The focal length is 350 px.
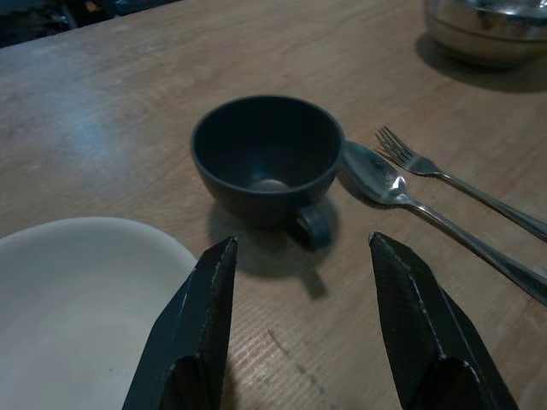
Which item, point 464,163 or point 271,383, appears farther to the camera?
point 464,163

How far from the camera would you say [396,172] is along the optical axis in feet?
0.890

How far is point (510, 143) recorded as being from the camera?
31.2cm

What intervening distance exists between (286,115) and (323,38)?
0.835 feet

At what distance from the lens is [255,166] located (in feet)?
0.858

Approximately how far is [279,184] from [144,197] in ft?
0.347

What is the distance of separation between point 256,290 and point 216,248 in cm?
12.7

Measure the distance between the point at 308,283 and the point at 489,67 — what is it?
35.7 centimetres

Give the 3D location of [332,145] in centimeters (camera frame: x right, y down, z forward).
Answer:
(3.5, -3.8, 22.0)

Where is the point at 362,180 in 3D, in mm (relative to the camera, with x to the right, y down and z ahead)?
(66, -19, 267)

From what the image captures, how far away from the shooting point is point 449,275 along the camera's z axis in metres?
0.227

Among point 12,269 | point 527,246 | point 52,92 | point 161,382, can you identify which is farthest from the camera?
point 52,92

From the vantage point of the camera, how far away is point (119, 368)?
0.181m

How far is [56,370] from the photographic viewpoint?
18.1 cm

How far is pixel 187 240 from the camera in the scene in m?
0.244

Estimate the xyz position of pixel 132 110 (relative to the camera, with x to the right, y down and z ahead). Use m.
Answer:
(-0.144, -0.095, 0.343)

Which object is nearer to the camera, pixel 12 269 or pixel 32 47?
pixel 12 269

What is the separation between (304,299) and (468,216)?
14.2 centimetres

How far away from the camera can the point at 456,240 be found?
9.72 inches

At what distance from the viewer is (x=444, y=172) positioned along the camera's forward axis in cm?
28.2

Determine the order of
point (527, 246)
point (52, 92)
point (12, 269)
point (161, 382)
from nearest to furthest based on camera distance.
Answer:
point (161, 382), point (12, 269), point (527, 246), point (52, 92)

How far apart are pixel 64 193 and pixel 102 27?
30.1cm

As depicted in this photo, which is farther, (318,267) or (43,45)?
(43,45)
